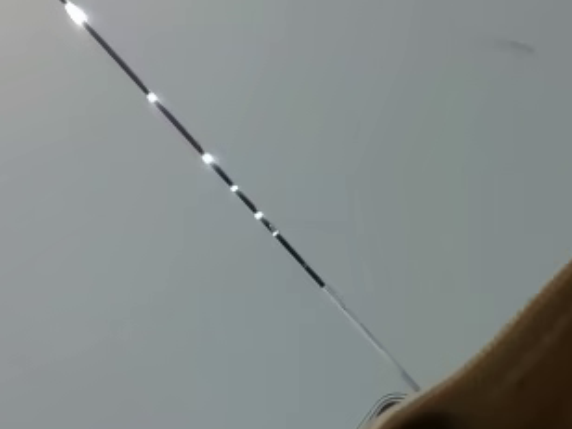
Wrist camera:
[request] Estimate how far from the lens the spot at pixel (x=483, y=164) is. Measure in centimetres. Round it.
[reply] 87
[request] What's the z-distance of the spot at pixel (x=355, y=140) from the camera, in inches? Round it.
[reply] 35
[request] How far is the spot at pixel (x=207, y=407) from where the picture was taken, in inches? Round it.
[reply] 33
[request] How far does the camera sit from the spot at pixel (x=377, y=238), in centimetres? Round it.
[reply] 87
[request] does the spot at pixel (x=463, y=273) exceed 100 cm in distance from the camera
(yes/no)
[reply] no
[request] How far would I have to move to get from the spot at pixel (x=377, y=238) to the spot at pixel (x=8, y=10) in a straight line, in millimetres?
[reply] 341
